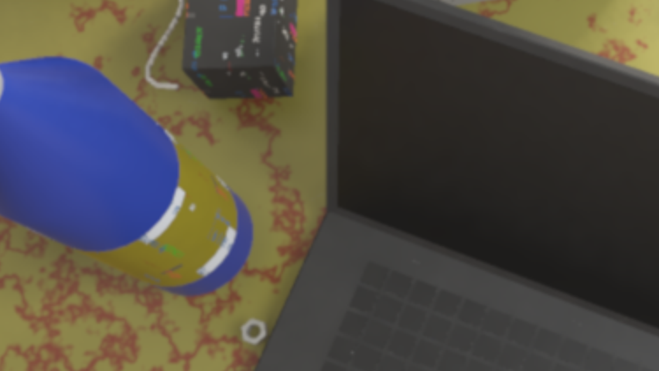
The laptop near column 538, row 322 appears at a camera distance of 65 cm.
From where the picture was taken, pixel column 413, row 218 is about 67 cm away.
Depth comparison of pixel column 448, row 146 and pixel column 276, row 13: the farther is pixel column 276, row 13.
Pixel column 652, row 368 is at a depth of 63 cm.
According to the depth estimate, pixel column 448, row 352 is 66 cm from the camera.
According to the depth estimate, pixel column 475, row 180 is 61 cm from the camera.
